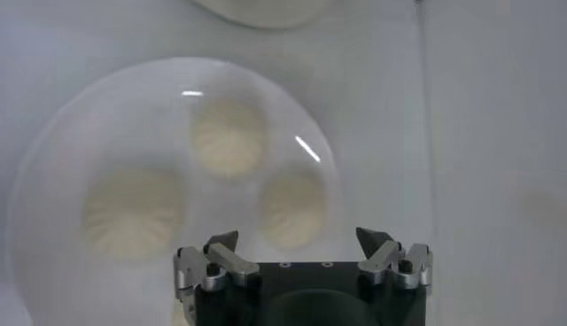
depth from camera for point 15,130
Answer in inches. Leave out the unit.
9.8

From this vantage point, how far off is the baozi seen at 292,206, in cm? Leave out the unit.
34.2

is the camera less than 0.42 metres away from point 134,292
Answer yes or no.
Yes.

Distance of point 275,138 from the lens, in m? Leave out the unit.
0.339

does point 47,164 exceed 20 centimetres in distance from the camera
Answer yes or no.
Yes.

